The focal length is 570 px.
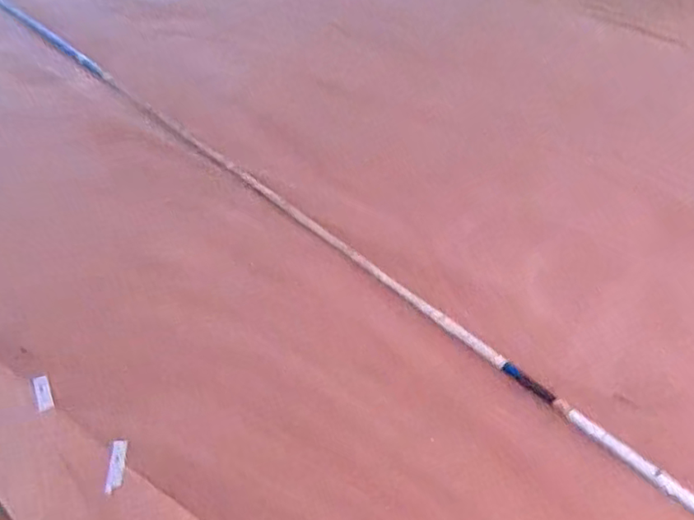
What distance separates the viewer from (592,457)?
0.52 metres

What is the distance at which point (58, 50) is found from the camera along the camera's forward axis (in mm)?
1102

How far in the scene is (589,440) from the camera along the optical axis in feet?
1.75

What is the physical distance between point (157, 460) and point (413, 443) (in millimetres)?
239

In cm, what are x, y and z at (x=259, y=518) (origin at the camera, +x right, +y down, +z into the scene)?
(-7.4, 22.1, 49.0)

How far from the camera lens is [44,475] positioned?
0.54 m

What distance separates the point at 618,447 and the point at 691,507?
0.229 ft

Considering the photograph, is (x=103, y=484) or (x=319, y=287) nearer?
(x=103, y=484)

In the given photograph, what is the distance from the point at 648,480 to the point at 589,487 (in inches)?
2.09

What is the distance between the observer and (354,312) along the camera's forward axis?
0.66 meters

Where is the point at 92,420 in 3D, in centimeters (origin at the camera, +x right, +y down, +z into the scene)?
(-25.5, 16.1, 58.0)

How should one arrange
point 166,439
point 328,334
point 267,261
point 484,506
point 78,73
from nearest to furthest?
point 484,506
point 166,439
point 328,334
point 267,261
point 78,73

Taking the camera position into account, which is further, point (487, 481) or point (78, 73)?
point (78, 73)

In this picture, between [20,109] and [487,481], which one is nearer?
[487,481]

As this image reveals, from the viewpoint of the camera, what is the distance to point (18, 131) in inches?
38.93

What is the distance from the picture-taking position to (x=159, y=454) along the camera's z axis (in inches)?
21.37

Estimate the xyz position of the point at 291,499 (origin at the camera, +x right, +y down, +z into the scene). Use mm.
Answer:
(-48, 209, 503)

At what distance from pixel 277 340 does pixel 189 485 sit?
0.17m

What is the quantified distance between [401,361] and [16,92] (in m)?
0.90

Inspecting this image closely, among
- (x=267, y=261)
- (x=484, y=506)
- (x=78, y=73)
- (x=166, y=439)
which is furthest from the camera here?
(x=78, y=73)

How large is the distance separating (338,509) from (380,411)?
3.86 inches

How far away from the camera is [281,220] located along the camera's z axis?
0.77 metres

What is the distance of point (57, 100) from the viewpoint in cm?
104.6
